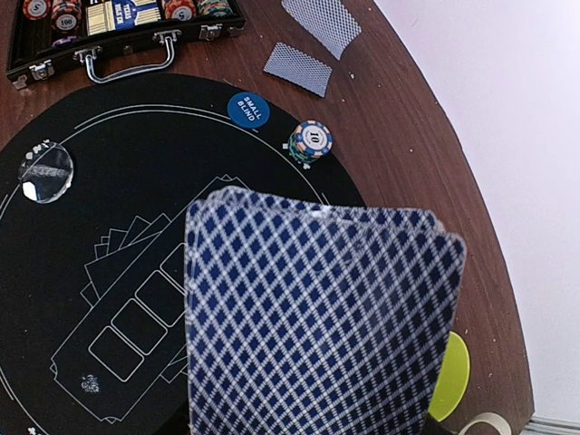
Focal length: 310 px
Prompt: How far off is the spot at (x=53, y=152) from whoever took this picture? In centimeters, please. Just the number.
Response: 23.9

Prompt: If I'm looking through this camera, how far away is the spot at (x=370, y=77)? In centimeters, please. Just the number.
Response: 42.7

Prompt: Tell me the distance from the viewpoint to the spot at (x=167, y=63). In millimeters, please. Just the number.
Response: 303

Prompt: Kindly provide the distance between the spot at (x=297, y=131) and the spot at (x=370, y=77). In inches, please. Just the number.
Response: 8.1

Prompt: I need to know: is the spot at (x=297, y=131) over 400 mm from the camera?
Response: no

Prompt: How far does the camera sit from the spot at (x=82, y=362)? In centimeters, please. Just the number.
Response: 21.0

